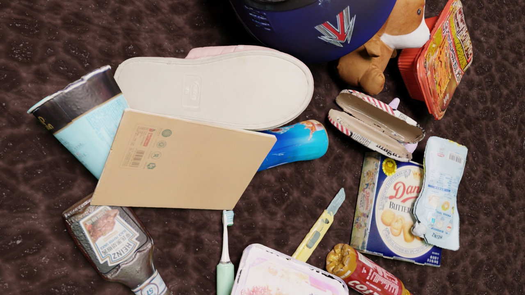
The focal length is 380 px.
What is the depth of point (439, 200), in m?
0.662
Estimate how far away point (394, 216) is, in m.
0.672
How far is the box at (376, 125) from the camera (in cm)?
64.9
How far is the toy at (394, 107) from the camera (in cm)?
70.5
